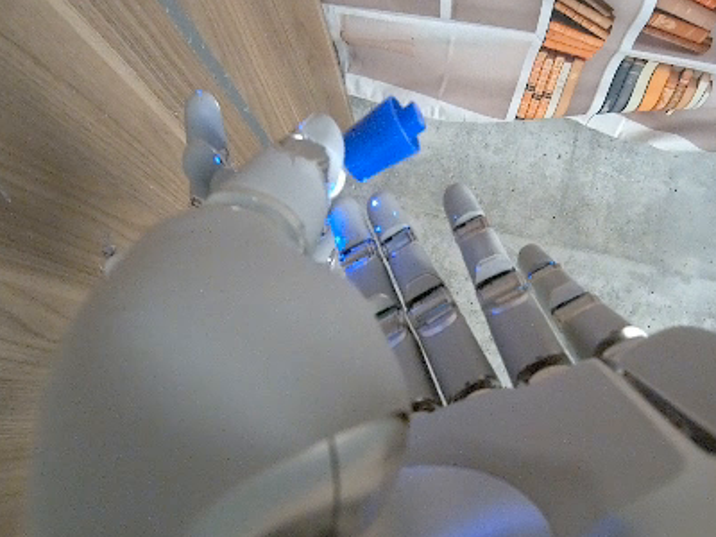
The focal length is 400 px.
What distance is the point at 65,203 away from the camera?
0.361 metres

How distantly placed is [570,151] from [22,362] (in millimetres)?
955

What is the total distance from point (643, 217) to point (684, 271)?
0.445ft

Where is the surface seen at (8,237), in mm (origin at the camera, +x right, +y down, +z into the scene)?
(-238, -18, 327)

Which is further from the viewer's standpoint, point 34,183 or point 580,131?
point 580,131

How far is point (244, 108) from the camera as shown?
0.552 meters

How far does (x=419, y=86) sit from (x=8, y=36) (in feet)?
2.089

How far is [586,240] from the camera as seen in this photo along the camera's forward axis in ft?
2.645

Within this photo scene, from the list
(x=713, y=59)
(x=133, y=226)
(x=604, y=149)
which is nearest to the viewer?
(x=133, y=226)

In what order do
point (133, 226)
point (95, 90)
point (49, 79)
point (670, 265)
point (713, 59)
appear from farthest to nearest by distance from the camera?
point (670, 265) > point (713, 59) > point (133, 226) > point (95, 90) > point (49, 79)

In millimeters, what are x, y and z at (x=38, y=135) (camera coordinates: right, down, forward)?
(-221, -85, 333)

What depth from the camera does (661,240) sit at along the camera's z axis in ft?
2.532

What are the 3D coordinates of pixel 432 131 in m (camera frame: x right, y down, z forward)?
(0.181, -0.294, 0.937)

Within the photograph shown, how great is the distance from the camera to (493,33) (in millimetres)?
658

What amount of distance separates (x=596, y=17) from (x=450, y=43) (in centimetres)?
23.8

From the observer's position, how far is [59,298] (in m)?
0.372

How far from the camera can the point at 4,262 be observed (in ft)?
1.077

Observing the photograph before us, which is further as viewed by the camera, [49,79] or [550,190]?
[550,190]

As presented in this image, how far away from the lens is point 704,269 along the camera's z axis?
738 millimetres

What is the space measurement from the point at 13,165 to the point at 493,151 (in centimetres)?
81.6

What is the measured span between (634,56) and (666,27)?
2.53 inches

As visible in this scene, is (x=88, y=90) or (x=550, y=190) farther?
(x=550, y=190)

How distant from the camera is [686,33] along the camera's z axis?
54.2 cm
